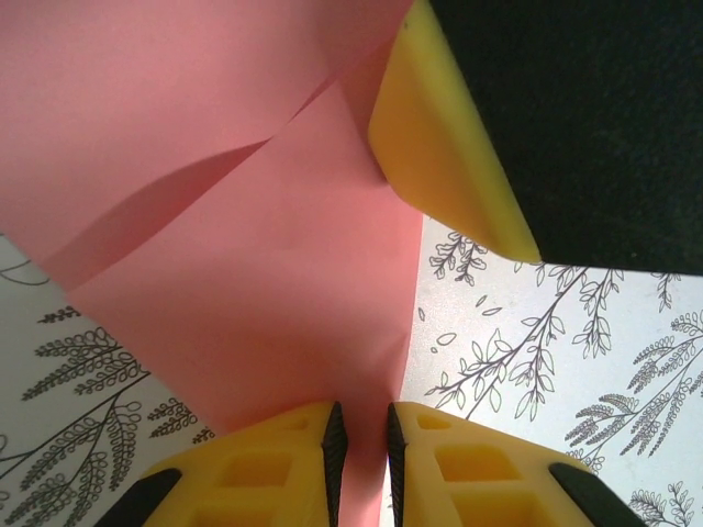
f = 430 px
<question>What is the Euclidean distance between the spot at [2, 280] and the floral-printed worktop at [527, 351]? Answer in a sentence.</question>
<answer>A straight line from the spot at [2, 280] to the floral-printed worktop at [527, 351] would be 4.5 inches long.</answer>
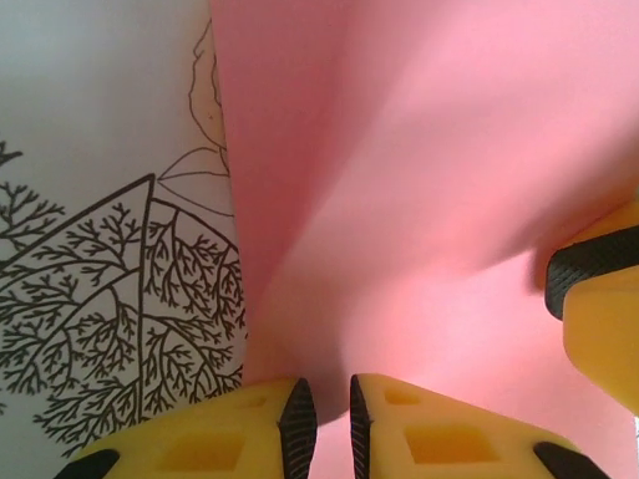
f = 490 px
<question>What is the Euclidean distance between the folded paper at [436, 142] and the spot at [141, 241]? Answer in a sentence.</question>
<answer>A straight line from the folded paper at [436, 142] to the spot at [141, 241] would be 2.2 inches long.</answer>
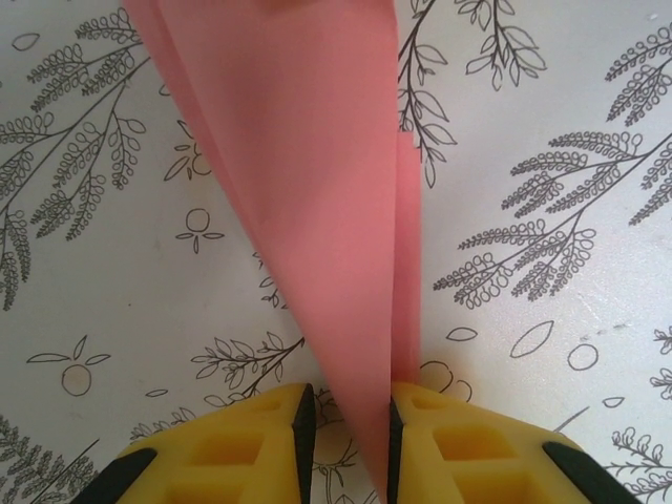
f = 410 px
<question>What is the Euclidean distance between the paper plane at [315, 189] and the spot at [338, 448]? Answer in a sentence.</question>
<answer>A straight line from the paper plane at [315, 189] to the spot at [338, 448] would be 2.4 inches long.</answer>
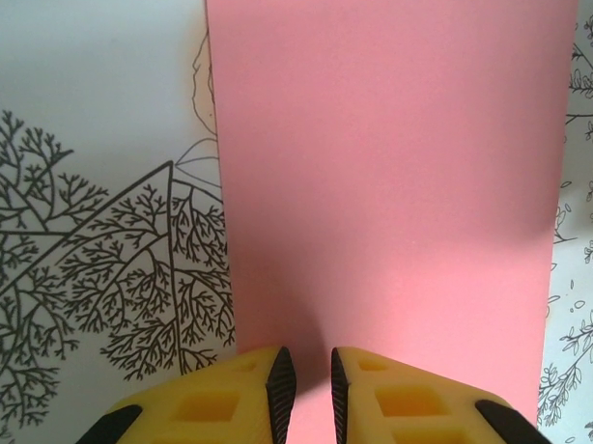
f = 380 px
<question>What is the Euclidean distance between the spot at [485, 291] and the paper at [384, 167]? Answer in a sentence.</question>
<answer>A straight line from the spot at [485, 291] to the paper at [384, 167] would be 2.0 inches long.</answer>
